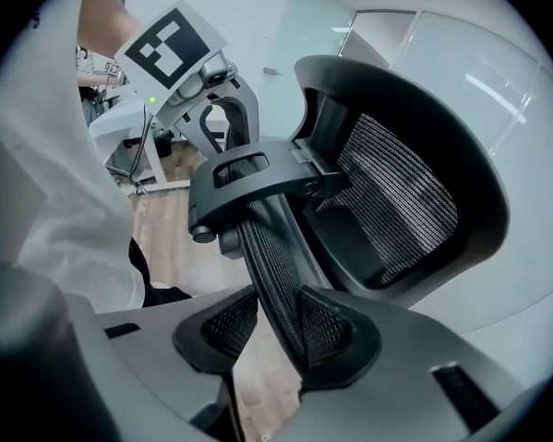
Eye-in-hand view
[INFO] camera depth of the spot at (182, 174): 43.8 inches
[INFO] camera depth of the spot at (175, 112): 4.3 inches
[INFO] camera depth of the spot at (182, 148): 51.6 inches
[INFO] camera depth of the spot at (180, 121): 4.7 inches
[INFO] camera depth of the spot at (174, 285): 26.3 inches
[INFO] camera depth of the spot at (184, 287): 26.8 inches
